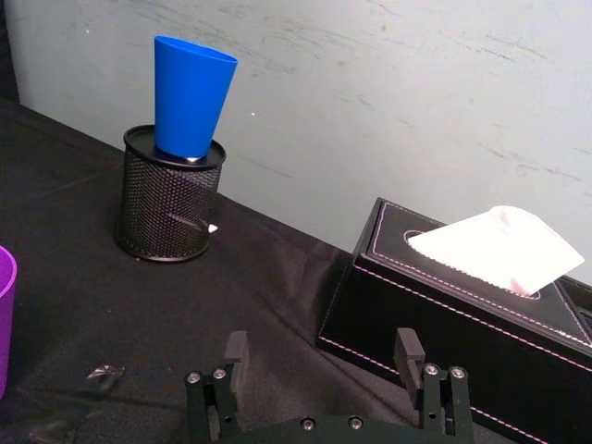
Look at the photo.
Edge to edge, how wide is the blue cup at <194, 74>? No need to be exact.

approx. 5 centimeters

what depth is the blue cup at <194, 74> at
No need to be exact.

approx. 26 centimeters

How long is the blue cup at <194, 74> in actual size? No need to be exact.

approx. 9 centimeters

